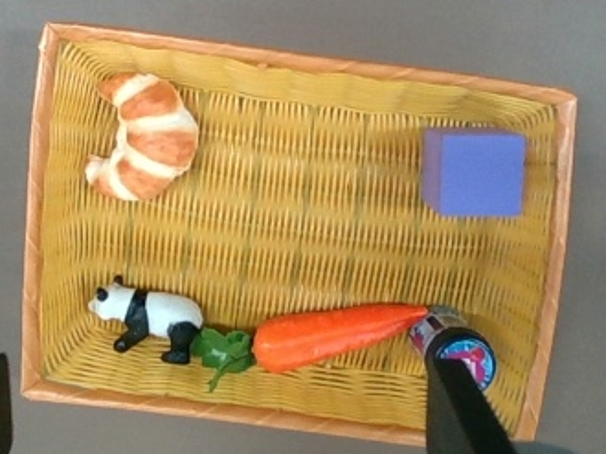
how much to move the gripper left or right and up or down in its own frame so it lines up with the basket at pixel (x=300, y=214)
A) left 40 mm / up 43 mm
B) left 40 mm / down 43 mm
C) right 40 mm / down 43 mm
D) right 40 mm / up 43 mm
C
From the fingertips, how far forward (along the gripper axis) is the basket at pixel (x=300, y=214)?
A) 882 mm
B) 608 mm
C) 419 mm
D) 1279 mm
C
